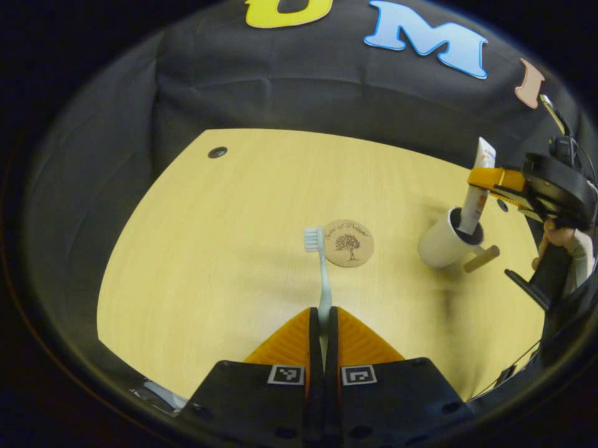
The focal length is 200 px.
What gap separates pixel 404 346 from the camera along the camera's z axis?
0.779 feet

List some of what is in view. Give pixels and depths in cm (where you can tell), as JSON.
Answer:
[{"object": "wooden table", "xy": [224, 249], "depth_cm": 36.0}, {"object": "white toothpaste tube", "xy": [478, 193], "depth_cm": 21.9}, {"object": "white cup", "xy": [442, 247], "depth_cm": 28.0}, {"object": "round cork coaster", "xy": [349, 242], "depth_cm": 36.1}, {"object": "toothbrush", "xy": [326, 293]}]

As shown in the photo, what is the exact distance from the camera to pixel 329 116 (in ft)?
2.228

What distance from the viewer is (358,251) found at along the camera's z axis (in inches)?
13.79

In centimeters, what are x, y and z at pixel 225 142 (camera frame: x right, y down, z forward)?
(-26.6, -32.5, 61.9)

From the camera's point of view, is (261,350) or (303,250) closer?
(261,350)

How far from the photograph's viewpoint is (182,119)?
2.506 feet

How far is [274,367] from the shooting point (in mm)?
65

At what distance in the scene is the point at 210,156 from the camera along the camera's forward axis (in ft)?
1.849

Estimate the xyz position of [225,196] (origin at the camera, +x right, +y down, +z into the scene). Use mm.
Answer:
(-177, -73, 449)

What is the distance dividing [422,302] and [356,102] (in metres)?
0.761

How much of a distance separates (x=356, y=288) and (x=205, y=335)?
0.277 m

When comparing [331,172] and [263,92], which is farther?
[263,92]

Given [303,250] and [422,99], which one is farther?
[422,99]

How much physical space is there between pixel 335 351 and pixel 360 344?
0.65 inches

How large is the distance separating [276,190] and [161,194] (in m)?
0.349

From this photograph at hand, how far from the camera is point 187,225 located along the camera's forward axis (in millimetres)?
402

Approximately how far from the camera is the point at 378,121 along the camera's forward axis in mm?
643
